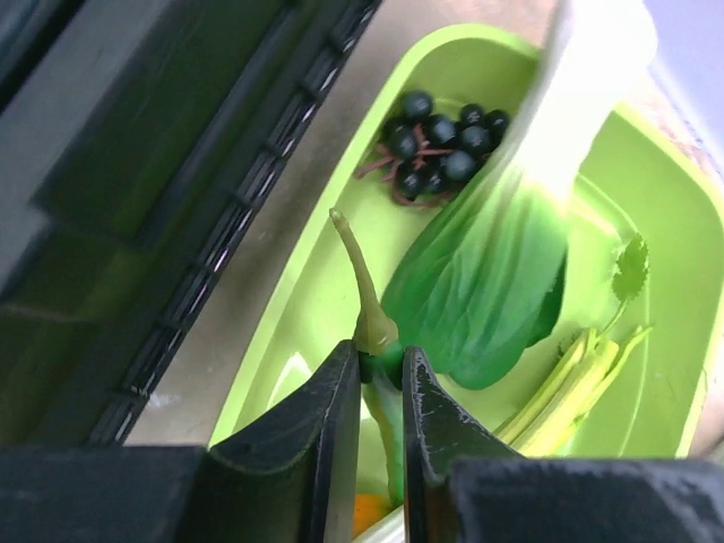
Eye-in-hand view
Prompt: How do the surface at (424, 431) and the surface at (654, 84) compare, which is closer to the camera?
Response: the surface at (424, 431)

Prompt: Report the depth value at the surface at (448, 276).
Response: 28.9 cm

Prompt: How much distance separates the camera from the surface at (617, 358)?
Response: 35.5 cm

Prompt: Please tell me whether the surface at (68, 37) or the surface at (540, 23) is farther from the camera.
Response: the surface at (540, 23)

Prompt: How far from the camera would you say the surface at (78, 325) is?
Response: 14.1 cm

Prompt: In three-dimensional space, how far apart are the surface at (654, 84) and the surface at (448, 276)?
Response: 29.3 cm

